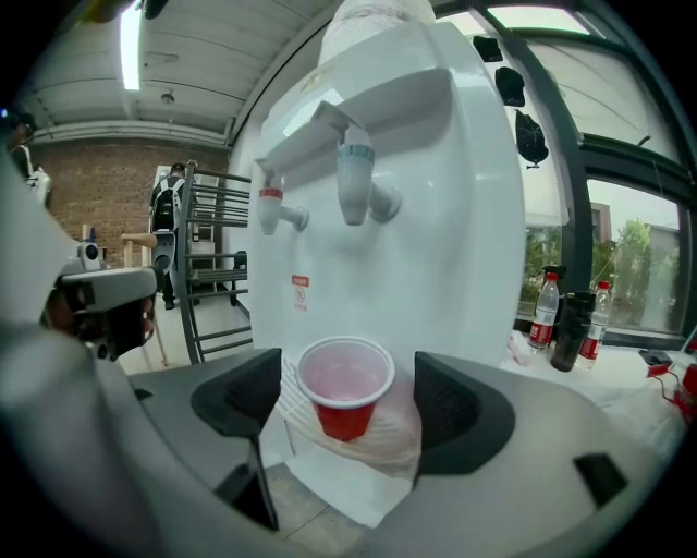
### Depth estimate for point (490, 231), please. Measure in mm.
73 millimeters

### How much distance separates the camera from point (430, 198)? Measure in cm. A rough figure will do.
11 centimeters

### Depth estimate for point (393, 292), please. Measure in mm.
131 millimeters

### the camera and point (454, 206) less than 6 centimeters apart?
no

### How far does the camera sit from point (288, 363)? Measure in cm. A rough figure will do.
22 centimeters

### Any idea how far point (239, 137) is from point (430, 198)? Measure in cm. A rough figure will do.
325 centimeters

